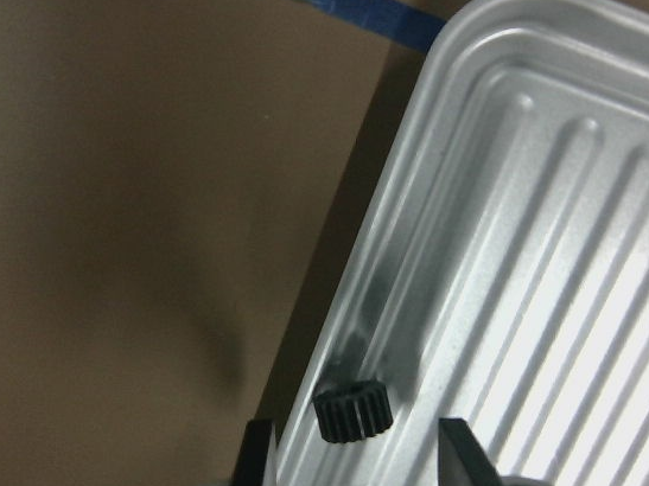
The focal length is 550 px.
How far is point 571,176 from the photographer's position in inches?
6.28

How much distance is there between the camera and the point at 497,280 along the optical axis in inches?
6.51

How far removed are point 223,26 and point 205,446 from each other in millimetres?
130

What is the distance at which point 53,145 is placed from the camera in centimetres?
16.4

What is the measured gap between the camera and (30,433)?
7.09 inches

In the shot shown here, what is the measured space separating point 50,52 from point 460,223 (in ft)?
0.425

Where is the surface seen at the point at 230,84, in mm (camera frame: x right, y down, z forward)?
(-27, -46, 159)

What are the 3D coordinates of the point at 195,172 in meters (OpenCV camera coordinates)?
(-0.038, -0.021, 0.164)

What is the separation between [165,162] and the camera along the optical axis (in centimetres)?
16.4

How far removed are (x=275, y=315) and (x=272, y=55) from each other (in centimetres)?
7.7

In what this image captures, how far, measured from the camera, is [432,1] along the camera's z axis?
0.154m

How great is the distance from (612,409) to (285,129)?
0.431ft

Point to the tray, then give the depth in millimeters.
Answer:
[548,264], 164 millimeters

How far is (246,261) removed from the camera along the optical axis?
0.551ft

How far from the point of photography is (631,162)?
0.519 ft
